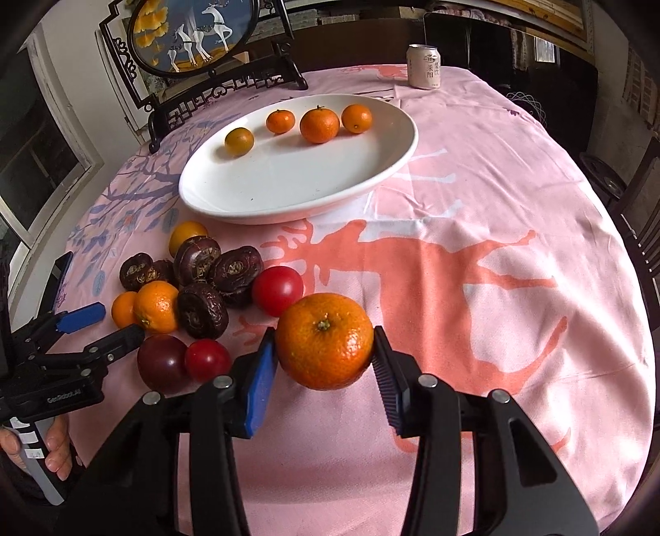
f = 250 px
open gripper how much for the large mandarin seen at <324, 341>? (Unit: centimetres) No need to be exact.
4
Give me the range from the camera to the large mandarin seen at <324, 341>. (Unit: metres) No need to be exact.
0.10
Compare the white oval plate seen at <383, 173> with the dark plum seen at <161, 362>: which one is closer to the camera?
dark plum
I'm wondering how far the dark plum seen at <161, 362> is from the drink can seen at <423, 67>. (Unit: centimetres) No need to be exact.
54
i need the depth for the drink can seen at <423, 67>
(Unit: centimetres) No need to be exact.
32
